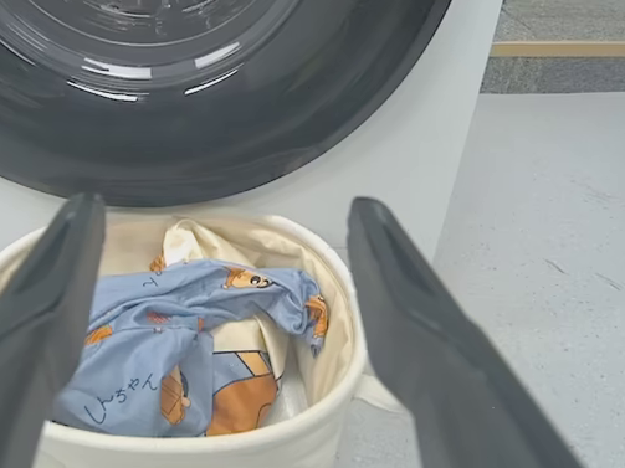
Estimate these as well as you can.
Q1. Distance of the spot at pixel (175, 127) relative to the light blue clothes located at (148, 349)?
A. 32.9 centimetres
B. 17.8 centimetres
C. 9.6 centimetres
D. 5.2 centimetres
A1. B. 17.8 centimetres

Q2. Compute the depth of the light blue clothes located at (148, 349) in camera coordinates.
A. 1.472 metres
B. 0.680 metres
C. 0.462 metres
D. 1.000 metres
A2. C. 0.462 metres

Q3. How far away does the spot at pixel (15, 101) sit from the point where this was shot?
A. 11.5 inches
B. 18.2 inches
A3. B. 18.2 inches

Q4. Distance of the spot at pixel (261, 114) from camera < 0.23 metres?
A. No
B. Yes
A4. A. No

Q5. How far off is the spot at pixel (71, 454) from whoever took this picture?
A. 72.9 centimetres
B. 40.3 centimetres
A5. B. 40.3 centimetres

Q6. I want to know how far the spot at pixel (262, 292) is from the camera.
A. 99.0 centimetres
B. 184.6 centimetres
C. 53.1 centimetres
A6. C. 53.1 centimetres

